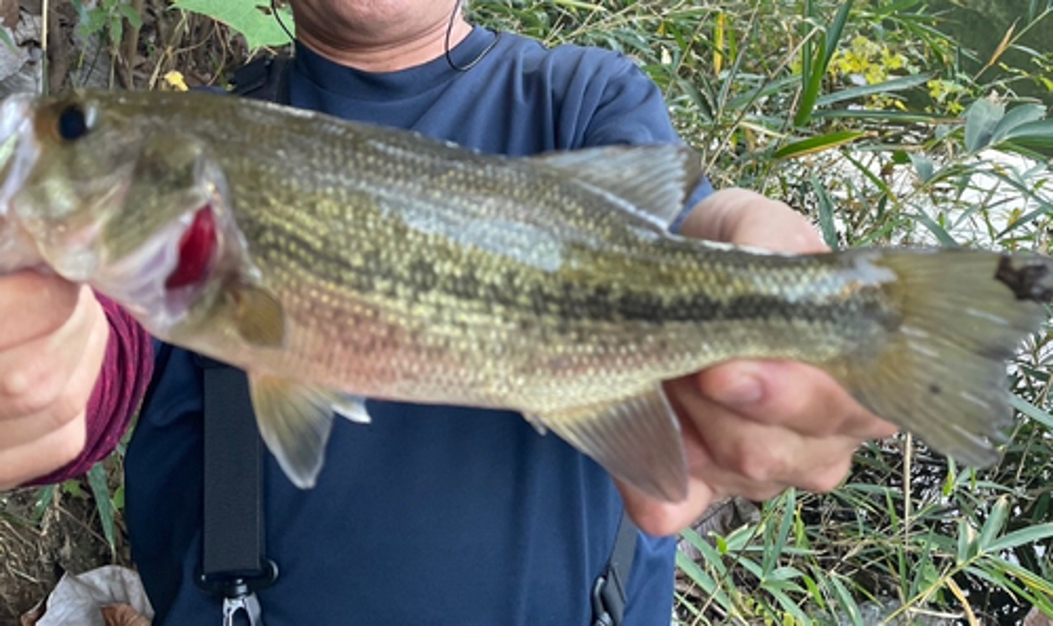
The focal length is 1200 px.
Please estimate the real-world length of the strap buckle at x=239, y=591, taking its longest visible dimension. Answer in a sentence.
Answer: At full length, the strap buckle at x=239, y=591 measures close to 2.0 inches.
